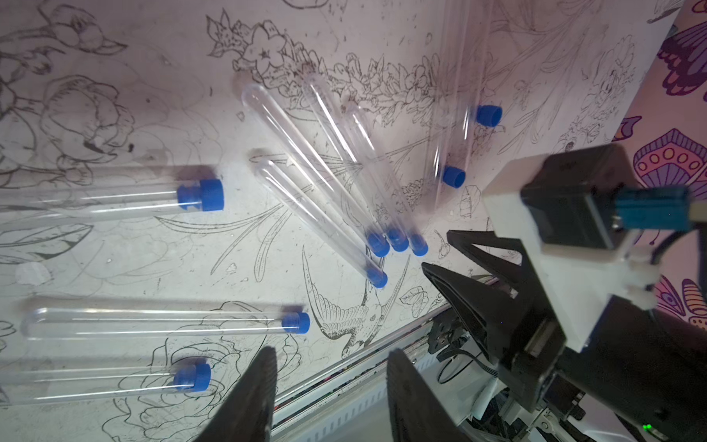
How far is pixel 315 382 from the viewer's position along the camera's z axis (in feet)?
0.925

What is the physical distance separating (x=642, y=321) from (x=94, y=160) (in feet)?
0.883

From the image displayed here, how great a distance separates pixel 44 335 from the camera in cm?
12.1

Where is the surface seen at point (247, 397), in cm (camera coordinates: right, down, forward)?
(-2.6, 4.0, 6.3)

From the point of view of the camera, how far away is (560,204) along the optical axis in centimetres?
11.3

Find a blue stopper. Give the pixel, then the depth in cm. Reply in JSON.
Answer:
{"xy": [397, 241], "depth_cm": 23.8}

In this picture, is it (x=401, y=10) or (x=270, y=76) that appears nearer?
(x=270, y=76)

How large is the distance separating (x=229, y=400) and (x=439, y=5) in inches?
8.66

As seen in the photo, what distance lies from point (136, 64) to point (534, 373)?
9.18 inches

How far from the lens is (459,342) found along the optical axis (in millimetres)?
463

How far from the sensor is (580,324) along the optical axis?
0.459 ft

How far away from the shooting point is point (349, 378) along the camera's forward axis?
0.322 meters

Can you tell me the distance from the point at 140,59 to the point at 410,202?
0.663 feet

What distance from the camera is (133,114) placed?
106mm

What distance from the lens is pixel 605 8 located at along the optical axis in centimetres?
28.7

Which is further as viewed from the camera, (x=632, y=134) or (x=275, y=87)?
(x=632, y=134)

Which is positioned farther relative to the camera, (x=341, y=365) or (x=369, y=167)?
(x=341, y=365)

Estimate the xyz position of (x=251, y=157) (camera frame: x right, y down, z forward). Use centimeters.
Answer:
(-5.8, -3.4, 14.3)
